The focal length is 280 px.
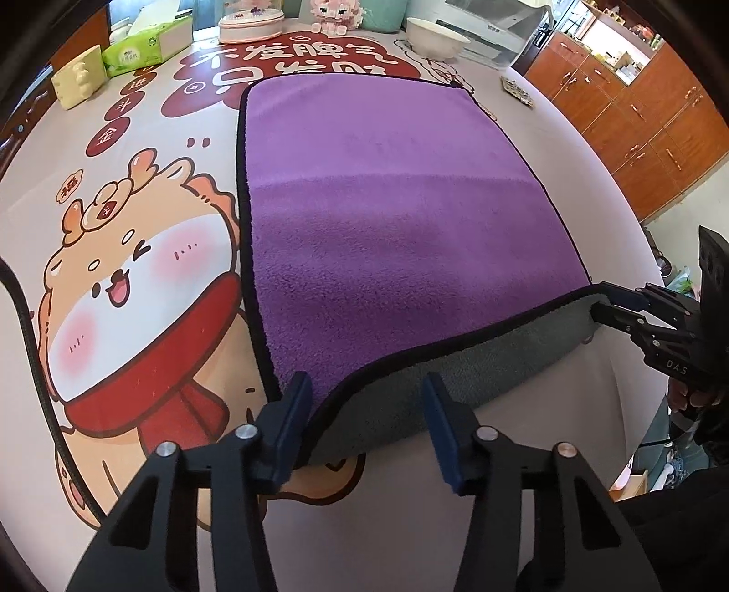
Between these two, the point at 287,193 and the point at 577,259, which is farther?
the point at 577,259

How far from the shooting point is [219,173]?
16.0 centimetres

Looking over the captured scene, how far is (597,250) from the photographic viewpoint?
0.798 ft

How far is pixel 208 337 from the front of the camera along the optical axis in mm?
128

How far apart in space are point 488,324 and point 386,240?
8.1 cm

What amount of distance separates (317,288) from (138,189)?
0.16 m

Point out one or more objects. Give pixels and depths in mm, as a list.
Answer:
- purple towel [391,217]: 171 mm

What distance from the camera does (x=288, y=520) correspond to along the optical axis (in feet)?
0.35

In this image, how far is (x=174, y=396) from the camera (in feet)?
0.37

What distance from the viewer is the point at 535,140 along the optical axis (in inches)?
11.67

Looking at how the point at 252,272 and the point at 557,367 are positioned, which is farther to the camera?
the point at 557,367

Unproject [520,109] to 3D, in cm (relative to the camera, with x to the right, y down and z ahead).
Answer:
(27.2, -34.4, 33.4)

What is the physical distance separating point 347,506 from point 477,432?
86 mm

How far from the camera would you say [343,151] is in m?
0.18

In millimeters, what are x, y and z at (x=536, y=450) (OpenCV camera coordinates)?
(54, 44, 67)

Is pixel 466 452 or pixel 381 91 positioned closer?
pixel 466 452

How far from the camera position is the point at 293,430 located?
0.282 feet

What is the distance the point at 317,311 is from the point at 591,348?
0.24 meters
